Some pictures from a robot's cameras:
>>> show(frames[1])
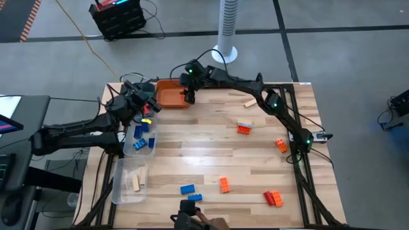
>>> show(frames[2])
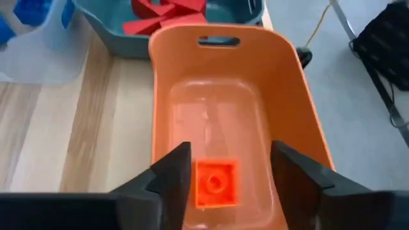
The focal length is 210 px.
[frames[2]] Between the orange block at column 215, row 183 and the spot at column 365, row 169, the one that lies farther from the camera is the spot at column 365, row 169.
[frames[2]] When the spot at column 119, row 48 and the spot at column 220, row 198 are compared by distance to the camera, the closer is the spot at column 220, row 198.
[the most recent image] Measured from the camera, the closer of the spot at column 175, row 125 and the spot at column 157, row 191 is the spot at column 157, row 191.
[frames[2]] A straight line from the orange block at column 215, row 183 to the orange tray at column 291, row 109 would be 10.3 centimetres long.
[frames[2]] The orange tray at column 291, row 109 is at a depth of 20.7 centimetres.
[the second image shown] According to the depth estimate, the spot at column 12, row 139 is 21.1 centimetres from the camera.
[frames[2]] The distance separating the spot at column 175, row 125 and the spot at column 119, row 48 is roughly 12.0 centimetres.
